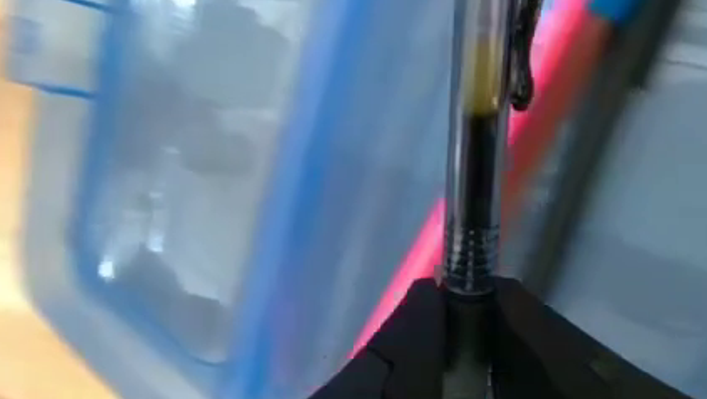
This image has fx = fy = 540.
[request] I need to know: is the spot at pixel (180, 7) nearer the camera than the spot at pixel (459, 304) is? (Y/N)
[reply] N
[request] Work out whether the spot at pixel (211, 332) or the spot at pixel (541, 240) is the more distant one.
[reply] the spot at pixel (211, 332)
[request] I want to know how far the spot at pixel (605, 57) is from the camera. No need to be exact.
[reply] 130 millimetres
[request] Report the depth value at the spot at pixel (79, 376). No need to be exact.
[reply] 264 millimetres
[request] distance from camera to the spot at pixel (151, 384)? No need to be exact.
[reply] 238 millimetres
